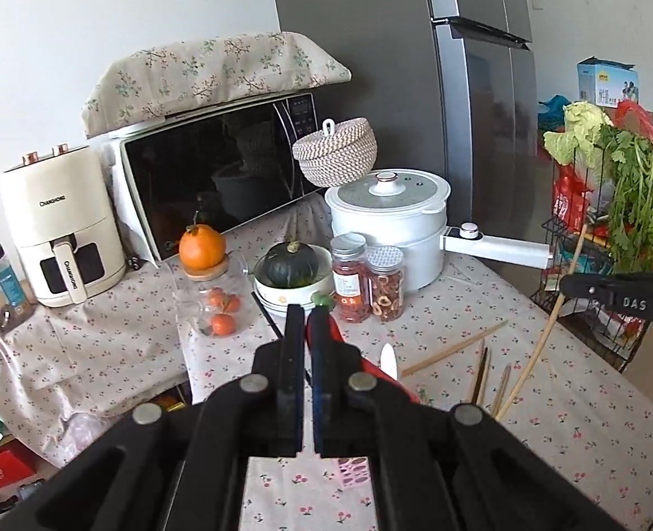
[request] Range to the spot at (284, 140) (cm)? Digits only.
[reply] 72
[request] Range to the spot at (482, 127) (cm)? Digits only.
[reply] 72
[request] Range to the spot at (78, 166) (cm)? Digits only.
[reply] 49
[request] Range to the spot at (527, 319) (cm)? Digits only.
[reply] 51
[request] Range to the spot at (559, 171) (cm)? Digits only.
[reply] 52
